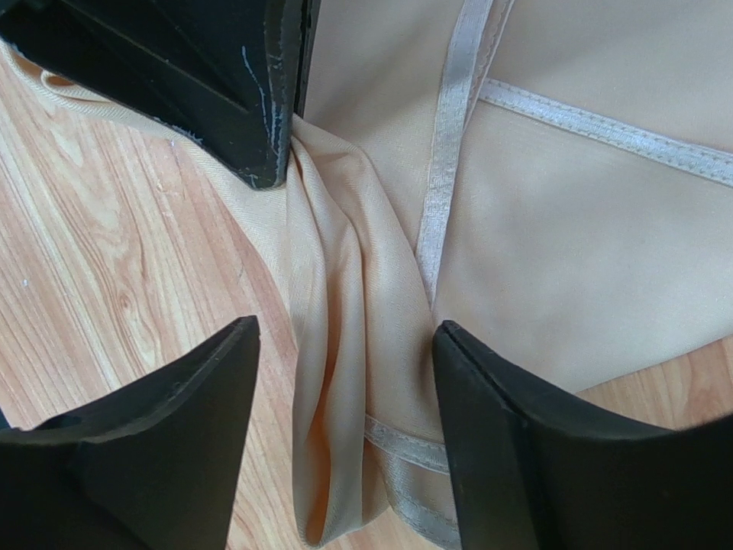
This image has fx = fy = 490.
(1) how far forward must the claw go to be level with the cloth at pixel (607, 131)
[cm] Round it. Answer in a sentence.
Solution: The forward offset of the cloth from the gripper's fingertips along the gripper's pointing direction is 5 cm.
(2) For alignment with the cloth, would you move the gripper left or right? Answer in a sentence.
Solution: In this image, the cloth sits on the gripper's right.
